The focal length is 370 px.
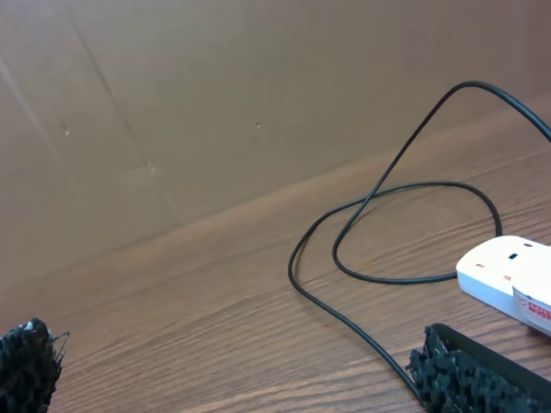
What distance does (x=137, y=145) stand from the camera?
59.4 centimetres

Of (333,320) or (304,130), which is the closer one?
(333,320)

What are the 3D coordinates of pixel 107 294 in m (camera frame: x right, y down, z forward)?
(-0.251, 0.131, 0.537)

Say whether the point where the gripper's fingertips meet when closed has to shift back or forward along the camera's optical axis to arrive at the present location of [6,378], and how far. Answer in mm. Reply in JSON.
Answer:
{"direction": "back", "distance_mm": 25}

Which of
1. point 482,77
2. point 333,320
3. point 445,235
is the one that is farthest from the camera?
point 482,77

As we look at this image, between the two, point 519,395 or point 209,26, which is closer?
point 519,395

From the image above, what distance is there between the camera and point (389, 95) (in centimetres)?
59.5

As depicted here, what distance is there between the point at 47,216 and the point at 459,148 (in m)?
0.675

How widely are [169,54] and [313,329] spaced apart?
441 mm

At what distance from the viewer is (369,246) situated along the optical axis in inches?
16.51

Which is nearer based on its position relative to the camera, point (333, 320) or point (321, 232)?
point (333, 320)

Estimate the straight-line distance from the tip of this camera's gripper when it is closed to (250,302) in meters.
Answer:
0.319

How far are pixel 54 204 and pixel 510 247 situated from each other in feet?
2.151

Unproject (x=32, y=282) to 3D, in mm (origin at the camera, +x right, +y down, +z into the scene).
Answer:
(-469, 148, 679)

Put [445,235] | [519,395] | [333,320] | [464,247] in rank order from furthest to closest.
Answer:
1. [445,235]
2. [464,247]
3. [333,320]
4. [519,395]

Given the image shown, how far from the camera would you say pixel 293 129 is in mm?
604

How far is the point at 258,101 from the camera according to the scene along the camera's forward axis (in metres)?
0.582

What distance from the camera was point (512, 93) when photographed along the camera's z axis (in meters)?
0.609

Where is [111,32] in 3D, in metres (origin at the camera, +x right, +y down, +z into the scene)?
(-0.241, -0.257, 0.526)

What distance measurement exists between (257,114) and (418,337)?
40.8 centimetres

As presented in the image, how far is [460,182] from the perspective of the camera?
0.462 meters

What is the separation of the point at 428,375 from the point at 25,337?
9.6 cm

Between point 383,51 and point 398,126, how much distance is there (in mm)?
120

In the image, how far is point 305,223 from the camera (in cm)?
51.3

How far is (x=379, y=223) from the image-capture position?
453 mm

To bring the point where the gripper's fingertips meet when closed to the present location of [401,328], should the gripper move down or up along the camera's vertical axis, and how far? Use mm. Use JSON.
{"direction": "down", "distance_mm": 65}

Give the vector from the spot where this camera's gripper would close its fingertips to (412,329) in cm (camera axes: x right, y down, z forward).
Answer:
(11.7, 6.4, 21.2)
